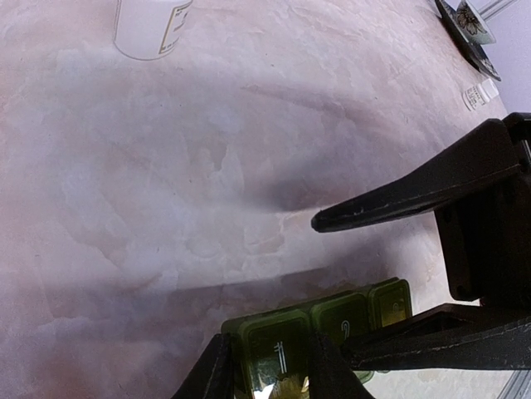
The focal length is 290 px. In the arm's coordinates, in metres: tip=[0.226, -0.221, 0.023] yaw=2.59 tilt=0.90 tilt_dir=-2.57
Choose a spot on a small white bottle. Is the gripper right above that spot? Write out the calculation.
Small white bottle: at (148, 27)
Spot straight below the gripper: (270, 345)
Gap right in the image ≈ -0.058 m
Gap up in the image ≈ 0.121 m
Image right, in the arm's axes = (cos(yaw), sin(yaw)) = (cos(2.59), sin(2.59)) = (-0.852, 0.524)
Image up, in the arm's axes = (-sin(yaw), cos(yaw)) = (-0.524, -0.852)
Move = gap right * image right + gap up * image up = -0.058 * (-0.852, 0.524) + 0.121 * (-0.524, -0.852) = (-0.014, -0.133) m
Target = tip + move = (0.226, -0.221) + (-0.014, -0.133) = (0.212, -0.354) m
Distance to move = sqrt((-0.014)^2 + (-0.133)^2) = 0.134 m
Lined up (within 0.02 m)? 0.134 >= 0.02, so no
